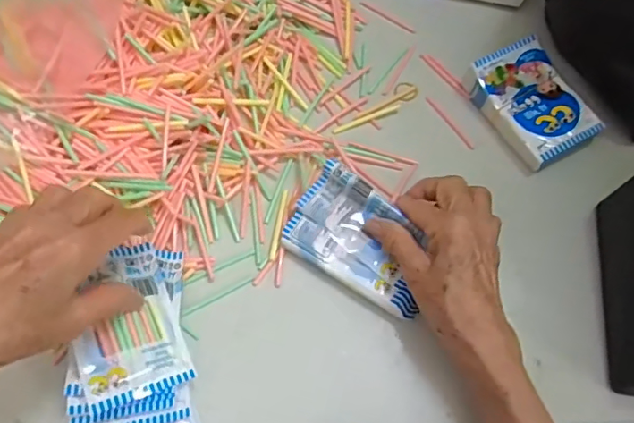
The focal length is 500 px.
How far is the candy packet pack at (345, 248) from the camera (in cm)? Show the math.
Edge pixels: (284, 229), (418, 313)
Physical size ~ 11.9 cm
Size in pixels = sqrt((418 - 284)**2 + (313 - 229)**2) = 158 px
Depth = focal length * physical size / size in pixels = 500 * 11.9 / 158 = 37.7 cm
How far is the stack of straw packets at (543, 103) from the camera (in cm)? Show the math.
Edge pixels: (490, 53), (569, 154)
Physical size ~ 11.0 cm
Size in pixels = sqrt((569 - 490)**2 + (154 - 53)**2) = 128 px
Depth = focal length * physical size / size in pixels = 500 * 11.0 / 128 = 43.0 cm
